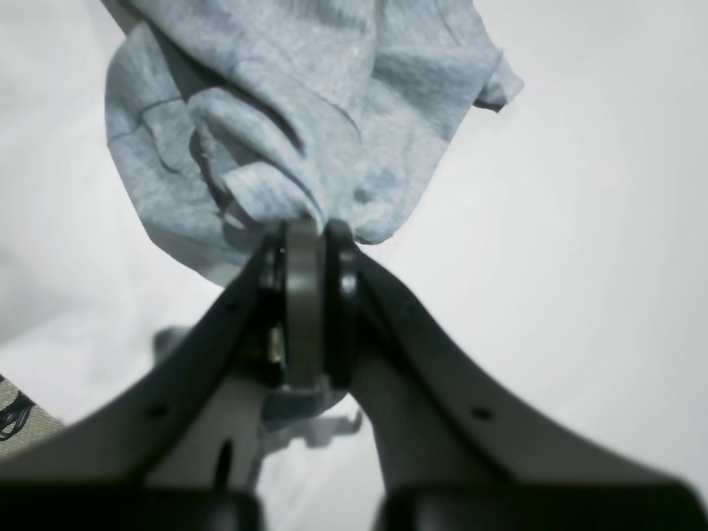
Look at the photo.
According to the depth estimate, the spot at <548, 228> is 14.4 inches from the camera.
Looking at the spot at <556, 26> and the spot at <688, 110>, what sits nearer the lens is the spot at <556, 26>.
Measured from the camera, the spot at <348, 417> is 11.9 inches away.
